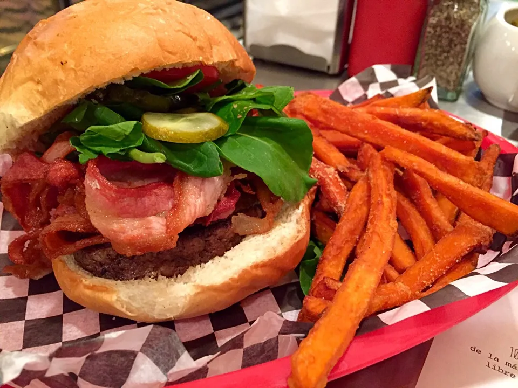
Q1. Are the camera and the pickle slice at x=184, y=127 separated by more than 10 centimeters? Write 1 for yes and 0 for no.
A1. 1

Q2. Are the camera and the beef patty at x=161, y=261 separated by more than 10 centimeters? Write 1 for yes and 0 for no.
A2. 1

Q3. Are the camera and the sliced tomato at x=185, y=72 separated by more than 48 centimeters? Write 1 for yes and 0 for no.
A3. 0

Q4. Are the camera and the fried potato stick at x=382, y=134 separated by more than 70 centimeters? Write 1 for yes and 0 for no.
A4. 0

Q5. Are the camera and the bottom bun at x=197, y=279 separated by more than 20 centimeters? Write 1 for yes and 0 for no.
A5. 1

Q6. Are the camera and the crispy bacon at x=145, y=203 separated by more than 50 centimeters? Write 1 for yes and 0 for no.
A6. 0

